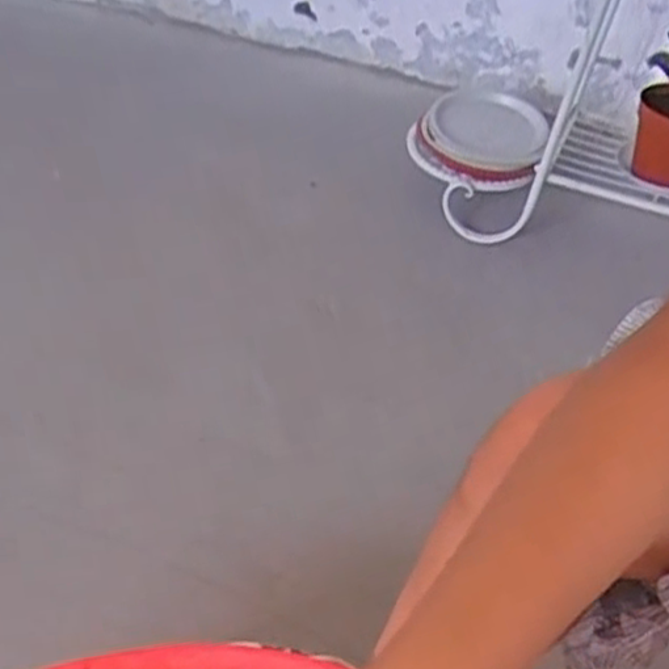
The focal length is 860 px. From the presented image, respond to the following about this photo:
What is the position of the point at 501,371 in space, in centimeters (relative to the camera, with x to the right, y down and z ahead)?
(21.5, 4.8, 110.0)

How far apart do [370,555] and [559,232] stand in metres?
0.546

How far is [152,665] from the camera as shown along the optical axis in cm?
59.6

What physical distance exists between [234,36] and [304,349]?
81.9cm

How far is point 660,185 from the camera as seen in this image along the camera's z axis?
1.144 metres

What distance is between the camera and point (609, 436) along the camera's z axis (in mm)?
306

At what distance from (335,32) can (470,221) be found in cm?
50.3

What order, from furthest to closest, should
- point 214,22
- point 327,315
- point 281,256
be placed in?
point 214,22 > point 281,256 > point 327,315

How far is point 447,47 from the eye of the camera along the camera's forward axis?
4.795 feet

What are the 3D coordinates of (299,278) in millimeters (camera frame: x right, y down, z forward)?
(-45, -72, 1146)

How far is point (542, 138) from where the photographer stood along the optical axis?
129.2 centimetres

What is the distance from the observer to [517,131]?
1287 millimetres

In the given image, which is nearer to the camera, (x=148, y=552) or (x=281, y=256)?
(x=148, y=552)

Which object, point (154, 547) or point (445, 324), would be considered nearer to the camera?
point (154, 547)

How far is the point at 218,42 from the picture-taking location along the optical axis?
65.46 inches

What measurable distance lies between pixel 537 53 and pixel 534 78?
4.0 centimetres

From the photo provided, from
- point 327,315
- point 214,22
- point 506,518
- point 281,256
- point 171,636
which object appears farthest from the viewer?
point 214,22

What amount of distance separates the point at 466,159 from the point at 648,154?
0.815 feet

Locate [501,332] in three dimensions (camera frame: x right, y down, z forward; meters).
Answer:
(0.219, -0.002, 1.126)

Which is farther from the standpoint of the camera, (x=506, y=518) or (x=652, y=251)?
(x=652, y=251)

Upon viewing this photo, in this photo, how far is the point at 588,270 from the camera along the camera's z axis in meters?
1.168

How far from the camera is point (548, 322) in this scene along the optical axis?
114.8 cm

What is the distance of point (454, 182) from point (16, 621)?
771 millimetres
